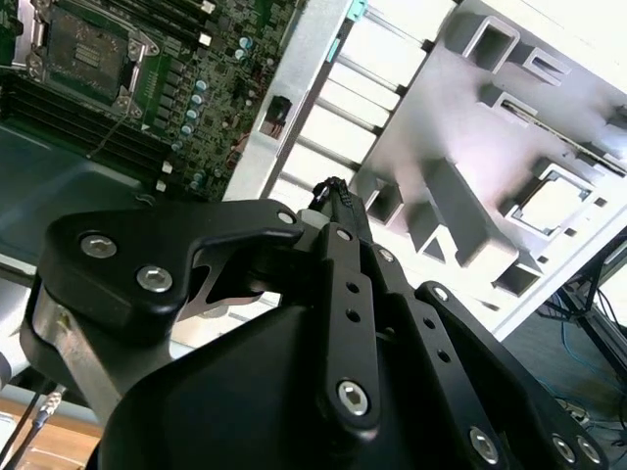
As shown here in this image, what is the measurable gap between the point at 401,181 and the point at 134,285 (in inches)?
12.97

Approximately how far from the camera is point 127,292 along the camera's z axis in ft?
0.229

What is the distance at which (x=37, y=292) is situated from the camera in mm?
81

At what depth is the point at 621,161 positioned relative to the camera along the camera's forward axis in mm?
352

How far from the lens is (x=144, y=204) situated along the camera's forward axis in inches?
13.79

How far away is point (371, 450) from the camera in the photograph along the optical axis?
65 mm

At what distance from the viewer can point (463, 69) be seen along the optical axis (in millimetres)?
319

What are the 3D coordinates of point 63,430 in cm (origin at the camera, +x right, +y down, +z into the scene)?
(-54.1, 43.1, 83.3)

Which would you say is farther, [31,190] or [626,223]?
[626,223]

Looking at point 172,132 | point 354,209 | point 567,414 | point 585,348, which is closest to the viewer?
point 567,414

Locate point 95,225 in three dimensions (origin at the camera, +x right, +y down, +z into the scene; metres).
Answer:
(-0.045, -0.001, 0.081)

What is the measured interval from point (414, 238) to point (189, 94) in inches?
9.61

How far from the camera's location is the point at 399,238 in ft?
1.350

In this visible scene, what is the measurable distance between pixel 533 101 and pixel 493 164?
61mm

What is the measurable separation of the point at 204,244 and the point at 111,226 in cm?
2.0

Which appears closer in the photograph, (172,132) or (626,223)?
(172,132)

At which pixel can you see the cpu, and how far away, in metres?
(553, 200), 0.359 metres

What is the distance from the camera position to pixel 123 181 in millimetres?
360
